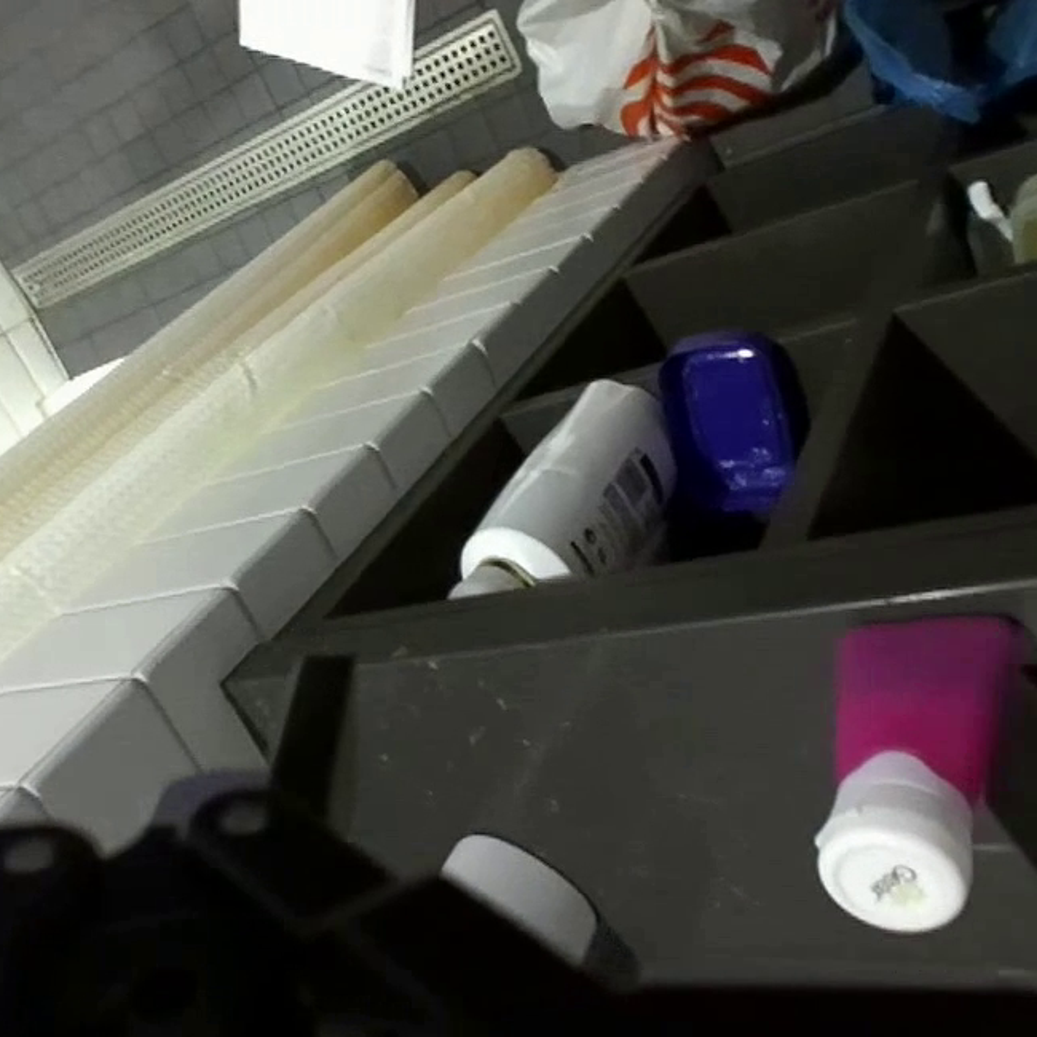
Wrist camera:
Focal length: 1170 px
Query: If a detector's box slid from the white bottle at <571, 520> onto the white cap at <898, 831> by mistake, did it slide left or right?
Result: right
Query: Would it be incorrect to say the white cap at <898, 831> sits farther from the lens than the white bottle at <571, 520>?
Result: yes
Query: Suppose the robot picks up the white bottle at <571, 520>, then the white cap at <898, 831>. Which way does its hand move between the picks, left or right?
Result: right
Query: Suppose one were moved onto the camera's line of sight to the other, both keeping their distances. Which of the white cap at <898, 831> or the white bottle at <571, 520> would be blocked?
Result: the white bottle
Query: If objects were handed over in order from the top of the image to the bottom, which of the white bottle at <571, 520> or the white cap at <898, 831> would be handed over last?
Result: the white cap
